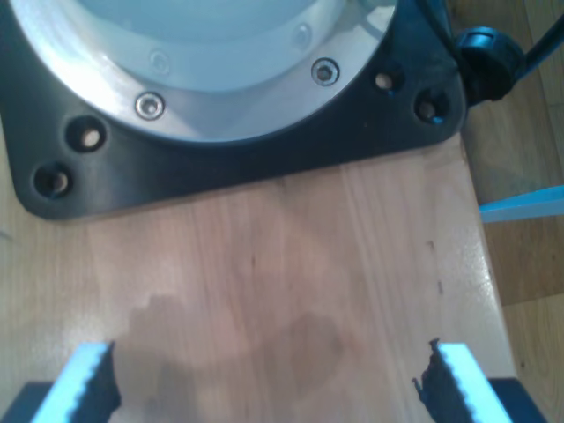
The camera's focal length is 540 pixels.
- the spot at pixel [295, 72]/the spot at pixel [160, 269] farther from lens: spot at pixel [160, 269]
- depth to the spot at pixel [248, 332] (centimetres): 17.5
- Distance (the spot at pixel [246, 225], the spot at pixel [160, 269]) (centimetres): 3.1
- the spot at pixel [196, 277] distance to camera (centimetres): 17.4
